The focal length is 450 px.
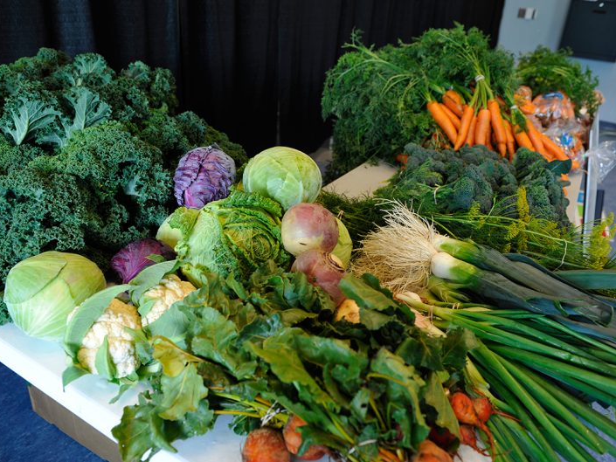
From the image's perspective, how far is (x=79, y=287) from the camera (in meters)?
1.03

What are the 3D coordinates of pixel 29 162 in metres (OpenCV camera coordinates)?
(-0.75, -0.19, 1.20)

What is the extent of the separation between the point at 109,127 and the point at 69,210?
0.27 meters

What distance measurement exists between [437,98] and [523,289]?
1876mm

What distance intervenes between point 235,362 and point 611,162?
10.1 feet

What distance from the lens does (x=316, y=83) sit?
173 inches

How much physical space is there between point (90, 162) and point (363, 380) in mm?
847

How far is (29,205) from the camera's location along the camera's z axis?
3.41 feet

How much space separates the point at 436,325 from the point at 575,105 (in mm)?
3022

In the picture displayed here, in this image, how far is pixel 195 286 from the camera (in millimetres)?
1090

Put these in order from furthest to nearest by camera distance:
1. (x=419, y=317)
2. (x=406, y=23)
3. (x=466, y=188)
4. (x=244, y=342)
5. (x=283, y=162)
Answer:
(x=406, y=23), (x=466, y=188), (x=283, y=162), (x=419, y=317), (x=244, y=342)

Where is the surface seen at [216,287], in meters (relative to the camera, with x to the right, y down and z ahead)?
(-0.19, 0.12, 0.92)

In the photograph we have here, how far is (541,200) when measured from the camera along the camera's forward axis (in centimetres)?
155

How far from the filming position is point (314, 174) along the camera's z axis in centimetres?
127

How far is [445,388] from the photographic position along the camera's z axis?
0.89m

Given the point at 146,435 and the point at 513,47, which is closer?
the point at 146,435

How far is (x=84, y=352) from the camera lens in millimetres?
942

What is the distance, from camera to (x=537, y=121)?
294 cm

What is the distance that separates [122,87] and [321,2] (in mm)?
3011

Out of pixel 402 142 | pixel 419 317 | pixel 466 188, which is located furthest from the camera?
pixel 402 142

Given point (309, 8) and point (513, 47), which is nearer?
point (309, 8)

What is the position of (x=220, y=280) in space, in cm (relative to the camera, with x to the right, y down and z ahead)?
(-18, 11, 95)

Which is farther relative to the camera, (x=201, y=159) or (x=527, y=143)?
(x=527, y=143)
